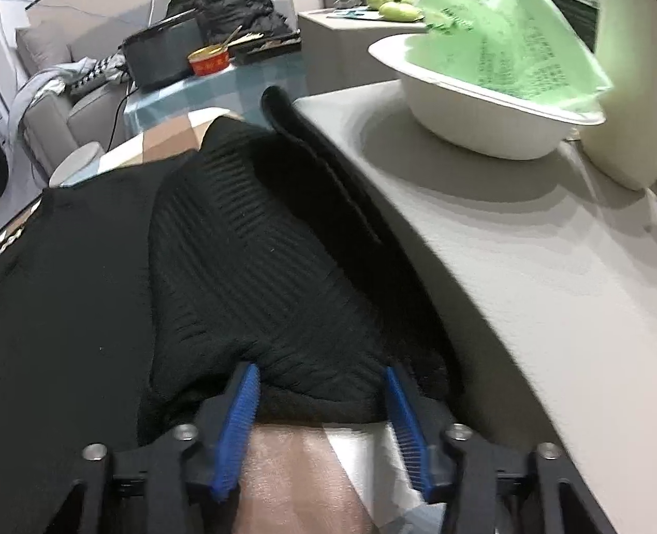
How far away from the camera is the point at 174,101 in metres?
0.814

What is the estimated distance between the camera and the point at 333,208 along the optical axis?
0.183m

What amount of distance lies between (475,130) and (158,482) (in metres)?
0.191

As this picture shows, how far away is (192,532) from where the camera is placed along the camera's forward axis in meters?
0.040

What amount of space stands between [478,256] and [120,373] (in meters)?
0.197

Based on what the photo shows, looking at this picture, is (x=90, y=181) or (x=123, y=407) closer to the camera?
(x=123, y=407)

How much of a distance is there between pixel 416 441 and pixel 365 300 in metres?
0.090

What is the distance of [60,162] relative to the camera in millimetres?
1292

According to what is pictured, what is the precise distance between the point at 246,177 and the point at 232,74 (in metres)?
0.868

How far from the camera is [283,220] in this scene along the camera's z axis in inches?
7.59

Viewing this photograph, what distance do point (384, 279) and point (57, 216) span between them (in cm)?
35.4

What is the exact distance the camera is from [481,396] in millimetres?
124

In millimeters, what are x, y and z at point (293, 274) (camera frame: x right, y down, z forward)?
(-19, 4, 169)

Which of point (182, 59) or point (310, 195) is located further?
point (182, 59)

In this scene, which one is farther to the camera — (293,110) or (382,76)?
(382,76)

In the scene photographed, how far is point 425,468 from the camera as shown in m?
0.062

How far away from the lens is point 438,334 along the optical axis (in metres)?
0.138

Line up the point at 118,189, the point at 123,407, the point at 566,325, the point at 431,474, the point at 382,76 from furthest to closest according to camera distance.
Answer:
the point at 382,76
the point at 118,189
the point at 123,407
the point at 566,325
the point at 431,474

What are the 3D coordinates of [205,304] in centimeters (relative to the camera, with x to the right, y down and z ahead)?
(-6.2, 1.8, 15.1)

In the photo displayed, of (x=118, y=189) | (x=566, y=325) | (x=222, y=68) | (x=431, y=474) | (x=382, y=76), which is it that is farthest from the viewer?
(x=222, y=68)

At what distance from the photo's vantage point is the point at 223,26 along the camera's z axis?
3.317 feet

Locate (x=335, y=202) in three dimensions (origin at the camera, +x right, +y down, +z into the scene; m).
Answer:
(0.004, -0.038, 0.183)

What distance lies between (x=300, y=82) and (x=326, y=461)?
42.56 inches
